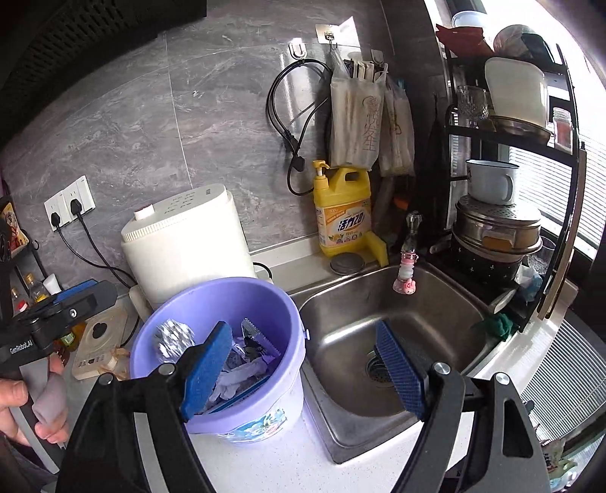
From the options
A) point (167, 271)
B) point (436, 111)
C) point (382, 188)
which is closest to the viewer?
point (167, 271)

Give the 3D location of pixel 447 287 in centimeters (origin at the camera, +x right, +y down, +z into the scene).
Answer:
(31.7, 5.9, 43.7)

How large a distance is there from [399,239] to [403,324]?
0.746 ft

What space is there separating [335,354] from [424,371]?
0.492 meters

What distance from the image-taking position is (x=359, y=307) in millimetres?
562

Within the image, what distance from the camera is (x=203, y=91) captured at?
0.366m

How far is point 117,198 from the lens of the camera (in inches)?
15.59

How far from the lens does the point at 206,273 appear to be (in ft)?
1.036

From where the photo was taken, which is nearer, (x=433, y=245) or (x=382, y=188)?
(x=433, y=245)

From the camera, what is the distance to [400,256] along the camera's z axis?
0.543 metres

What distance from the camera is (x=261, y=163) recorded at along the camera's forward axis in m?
0.490

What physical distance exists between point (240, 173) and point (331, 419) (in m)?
0.500

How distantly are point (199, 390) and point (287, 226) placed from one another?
52.9 centimetres

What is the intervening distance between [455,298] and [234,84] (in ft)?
2.181

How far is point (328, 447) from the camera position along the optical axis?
0.220 meters

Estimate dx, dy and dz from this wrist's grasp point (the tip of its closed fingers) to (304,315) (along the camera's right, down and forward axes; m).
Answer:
(0.002, 0.083, 0.364)

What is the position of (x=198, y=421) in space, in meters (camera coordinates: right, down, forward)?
(-0.077, 0.120, 0.129)

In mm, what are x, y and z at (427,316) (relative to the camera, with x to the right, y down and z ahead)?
(310, 140, 513)

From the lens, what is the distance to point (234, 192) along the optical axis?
0.500 meters

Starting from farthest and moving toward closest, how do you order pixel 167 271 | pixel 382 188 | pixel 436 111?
1. pixel 382 188
2. pixel 436 111
3. pixel 167 271

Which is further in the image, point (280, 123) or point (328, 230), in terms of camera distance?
point (328, 230)

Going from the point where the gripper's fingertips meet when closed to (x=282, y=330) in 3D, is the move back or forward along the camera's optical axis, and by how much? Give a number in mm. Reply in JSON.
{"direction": "forward", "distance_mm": 132}

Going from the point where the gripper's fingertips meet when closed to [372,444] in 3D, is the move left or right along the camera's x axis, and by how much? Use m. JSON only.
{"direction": "right", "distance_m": 0.084}

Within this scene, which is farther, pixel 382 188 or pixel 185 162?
pixel 382 188

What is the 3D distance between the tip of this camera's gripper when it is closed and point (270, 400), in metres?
0.077

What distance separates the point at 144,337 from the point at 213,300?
10.6 cm

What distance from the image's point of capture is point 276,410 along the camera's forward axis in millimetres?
189
